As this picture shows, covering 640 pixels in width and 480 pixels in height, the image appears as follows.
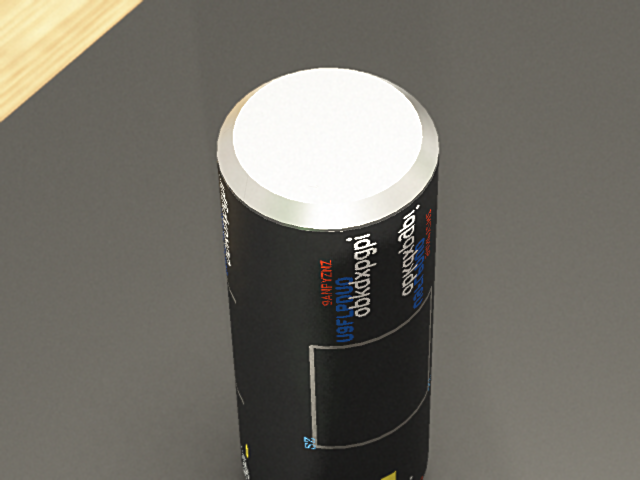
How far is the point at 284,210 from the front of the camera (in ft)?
1.57

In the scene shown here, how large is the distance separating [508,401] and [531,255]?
0.06 metres

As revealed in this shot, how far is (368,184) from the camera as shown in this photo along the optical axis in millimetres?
482

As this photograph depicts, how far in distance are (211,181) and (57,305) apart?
0.07 metres

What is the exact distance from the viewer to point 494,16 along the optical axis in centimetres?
71.5

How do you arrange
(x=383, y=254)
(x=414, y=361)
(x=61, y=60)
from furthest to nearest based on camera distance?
(x=61, y=60) > (x=414, y=361) > (x=383, y=254)

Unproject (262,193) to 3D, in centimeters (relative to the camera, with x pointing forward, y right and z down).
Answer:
(48.2, -1.3, -1.1)

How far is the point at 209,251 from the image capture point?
647mm

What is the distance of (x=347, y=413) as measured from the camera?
0.53 m

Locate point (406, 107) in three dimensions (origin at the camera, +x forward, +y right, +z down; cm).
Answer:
(49.8, 2.1, -3.2)

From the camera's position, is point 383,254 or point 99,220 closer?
point 383,254

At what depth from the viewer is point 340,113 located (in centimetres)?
49.7

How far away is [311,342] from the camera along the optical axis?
510mm

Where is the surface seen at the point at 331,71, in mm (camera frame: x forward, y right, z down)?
(507, 3, -41)

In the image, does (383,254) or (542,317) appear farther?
(542,317)

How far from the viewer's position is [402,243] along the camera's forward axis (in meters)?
0.49

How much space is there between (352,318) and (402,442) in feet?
0.21

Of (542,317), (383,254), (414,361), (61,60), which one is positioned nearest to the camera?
(383,254)

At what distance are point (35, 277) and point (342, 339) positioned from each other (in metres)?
0.16

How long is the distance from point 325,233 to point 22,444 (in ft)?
0.53

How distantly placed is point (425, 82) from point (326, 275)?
215 millimetres

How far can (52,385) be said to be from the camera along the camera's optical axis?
2.012ft
